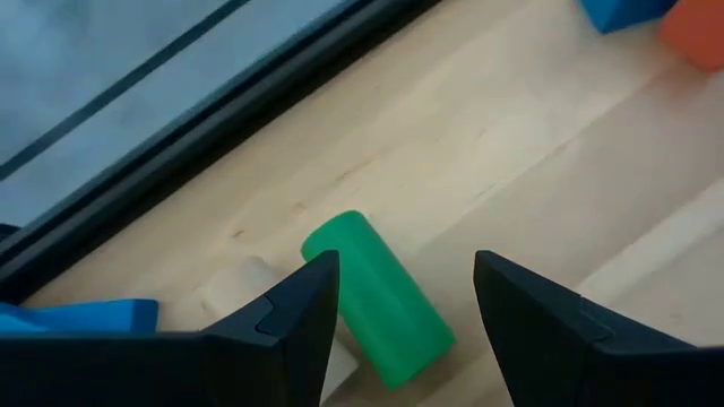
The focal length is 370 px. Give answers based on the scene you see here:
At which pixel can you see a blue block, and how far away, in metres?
(85,317), 0.157 metres

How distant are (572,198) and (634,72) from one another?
0.216ft

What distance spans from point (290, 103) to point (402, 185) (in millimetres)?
73

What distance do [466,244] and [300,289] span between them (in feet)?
0.302

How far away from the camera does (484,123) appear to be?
0.166 m

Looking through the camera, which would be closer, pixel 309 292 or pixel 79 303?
pixel 309 292

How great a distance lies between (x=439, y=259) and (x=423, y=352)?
0.043 metres

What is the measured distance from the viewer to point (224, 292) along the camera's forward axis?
15.9 centimetres

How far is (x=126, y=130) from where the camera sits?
1.327m

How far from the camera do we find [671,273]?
13.4cm

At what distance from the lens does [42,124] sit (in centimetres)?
141.1

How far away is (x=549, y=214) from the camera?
0.487ft

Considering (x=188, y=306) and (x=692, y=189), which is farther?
(x=188, y=306)

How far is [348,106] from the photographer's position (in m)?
0.182

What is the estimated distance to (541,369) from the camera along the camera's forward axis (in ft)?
0.236

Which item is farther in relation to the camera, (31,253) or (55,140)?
(55,140)

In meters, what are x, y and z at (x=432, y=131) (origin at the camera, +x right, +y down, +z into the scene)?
(0.031, -0.035, 0.169)

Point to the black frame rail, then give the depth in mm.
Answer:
(215, 113), 175 mm

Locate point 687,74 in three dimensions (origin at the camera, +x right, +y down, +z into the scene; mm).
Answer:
(137, -57, 155)

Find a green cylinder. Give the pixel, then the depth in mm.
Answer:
[377, 299], 126 mm
